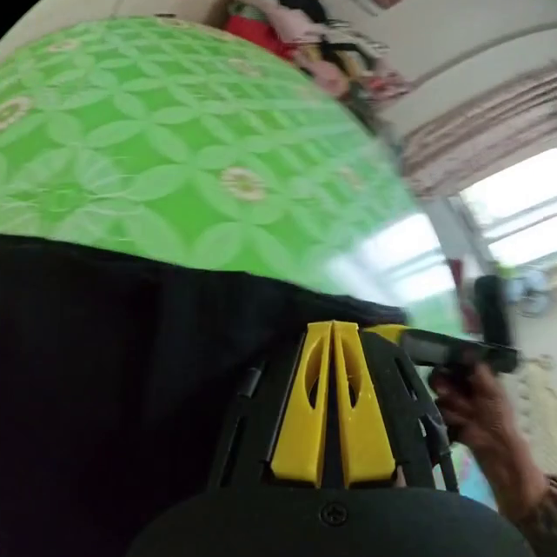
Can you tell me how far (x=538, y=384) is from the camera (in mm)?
1532

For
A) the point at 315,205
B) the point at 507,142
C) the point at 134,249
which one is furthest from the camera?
the point at 507,142

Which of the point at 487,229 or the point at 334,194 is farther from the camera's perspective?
the point at 487,229

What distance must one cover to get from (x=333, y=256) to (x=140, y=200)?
0.23 m

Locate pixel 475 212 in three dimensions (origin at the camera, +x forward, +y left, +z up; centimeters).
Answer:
(221.5, -221.1, 89.2)

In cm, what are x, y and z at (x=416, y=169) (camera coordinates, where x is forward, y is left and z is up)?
(170.5, -106.2, 94.3)

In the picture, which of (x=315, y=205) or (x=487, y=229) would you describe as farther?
(x=487, y=229)

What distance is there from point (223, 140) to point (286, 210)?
4.77 inches

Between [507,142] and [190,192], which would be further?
[507,142]

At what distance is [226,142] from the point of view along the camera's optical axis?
0.935ft

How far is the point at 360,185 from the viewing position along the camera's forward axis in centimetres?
47.9

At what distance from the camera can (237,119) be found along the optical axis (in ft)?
1.06

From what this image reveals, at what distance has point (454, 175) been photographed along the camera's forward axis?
1655mm

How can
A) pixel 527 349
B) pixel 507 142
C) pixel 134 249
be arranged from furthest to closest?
pixel 527 349 → pixel 507 142 → pixel 134 249

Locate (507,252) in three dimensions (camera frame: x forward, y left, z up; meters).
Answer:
(2.187, -2.775, 0.486)

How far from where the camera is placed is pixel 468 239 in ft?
6.93

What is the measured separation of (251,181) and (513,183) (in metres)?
3.08

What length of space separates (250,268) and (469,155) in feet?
7.32

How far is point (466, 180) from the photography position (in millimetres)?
1627

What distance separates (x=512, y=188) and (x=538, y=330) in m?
1.82

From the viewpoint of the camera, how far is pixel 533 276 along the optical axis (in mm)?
1654

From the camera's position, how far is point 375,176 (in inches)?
22.79

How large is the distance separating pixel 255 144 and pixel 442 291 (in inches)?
23.31
